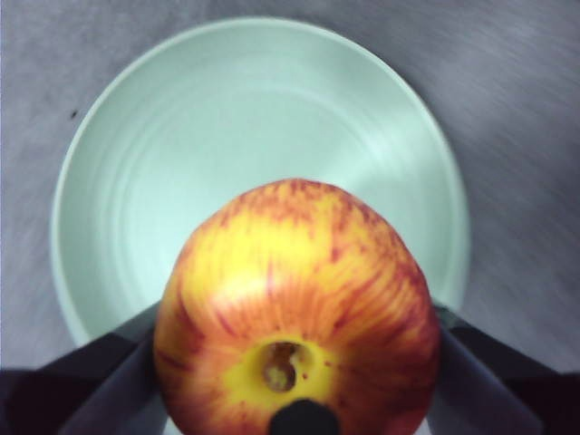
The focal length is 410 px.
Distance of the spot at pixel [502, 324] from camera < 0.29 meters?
Yes
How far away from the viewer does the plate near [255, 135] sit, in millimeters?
223 millimeters
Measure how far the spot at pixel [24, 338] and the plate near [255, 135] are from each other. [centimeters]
17.4 centimeters
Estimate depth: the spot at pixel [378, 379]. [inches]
3.2 inches
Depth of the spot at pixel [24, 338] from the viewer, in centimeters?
23.2 centimeters
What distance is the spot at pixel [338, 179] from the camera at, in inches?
8.4 inches
